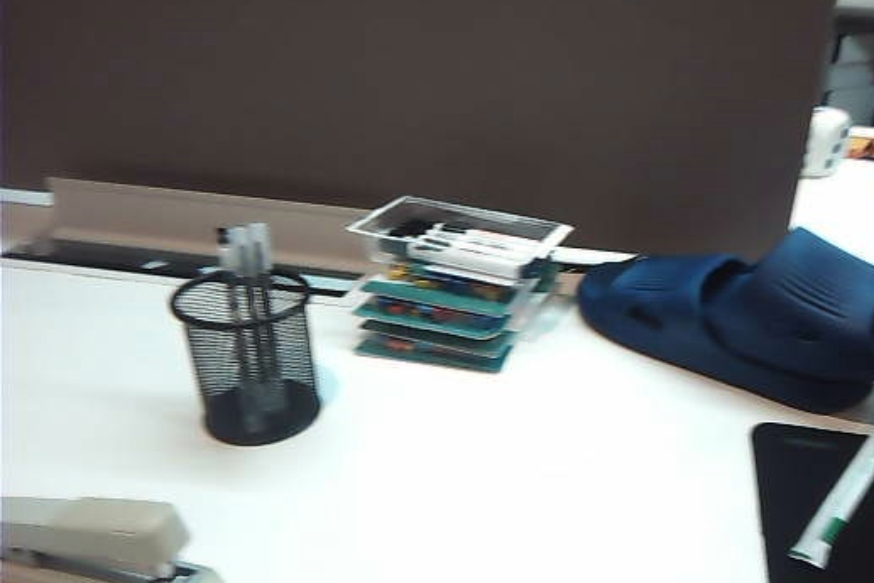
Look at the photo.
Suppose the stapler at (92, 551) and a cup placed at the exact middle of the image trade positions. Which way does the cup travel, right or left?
Left.

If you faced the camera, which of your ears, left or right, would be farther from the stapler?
Left.

